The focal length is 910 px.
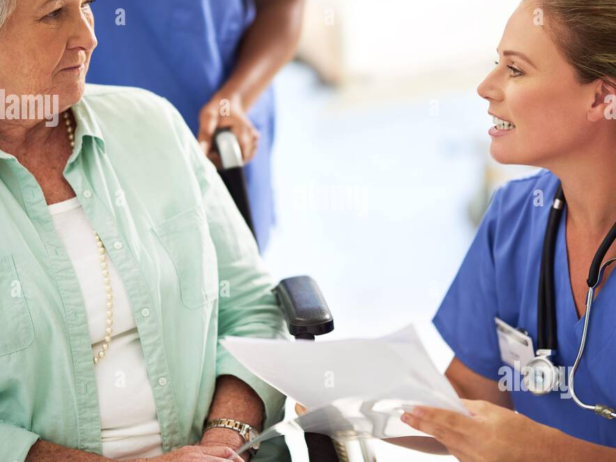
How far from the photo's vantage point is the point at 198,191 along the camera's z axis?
4.79 feet

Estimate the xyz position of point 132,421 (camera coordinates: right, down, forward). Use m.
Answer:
(-0.26, 0.28, 1.35)

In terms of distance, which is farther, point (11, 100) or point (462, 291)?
point (462, 291)

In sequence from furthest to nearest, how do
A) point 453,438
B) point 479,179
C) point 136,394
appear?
point 479,179, point 136,394, point 453,438

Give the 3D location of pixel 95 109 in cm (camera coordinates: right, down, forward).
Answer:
(-34, -19, 145)

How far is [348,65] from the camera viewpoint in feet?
15.5

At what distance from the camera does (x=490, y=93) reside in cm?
133

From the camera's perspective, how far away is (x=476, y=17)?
14.8 feet

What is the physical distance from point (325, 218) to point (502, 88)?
2.53 meters

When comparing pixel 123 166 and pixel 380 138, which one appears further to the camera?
pixel 380 138

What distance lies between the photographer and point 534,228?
4.79ft

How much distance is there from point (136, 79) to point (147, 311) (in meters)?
0.60

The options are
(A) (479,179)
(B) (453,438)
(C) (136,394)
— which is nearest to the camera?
(B) (453,438)

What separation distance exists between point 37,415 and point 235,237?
415 mm

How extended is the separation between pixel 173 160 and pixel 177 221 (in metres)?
0.11

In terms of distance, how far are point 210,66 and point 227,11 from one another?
0.38 ft

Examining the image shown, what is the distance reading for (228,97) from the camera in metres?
1.78

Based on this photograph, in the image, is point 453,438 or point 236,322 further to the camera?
point 236,322

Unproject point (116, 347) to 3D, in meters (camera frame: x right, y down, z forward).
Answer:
(-0.28, 0.17, 1.35)

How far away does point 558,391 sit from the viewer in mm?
1386

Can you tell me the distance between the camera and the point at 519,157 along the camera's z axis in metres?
1.33

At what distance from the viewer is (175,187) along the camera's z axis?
56.6 inches

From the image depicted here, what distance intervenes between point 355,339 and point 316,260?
7.90 feet
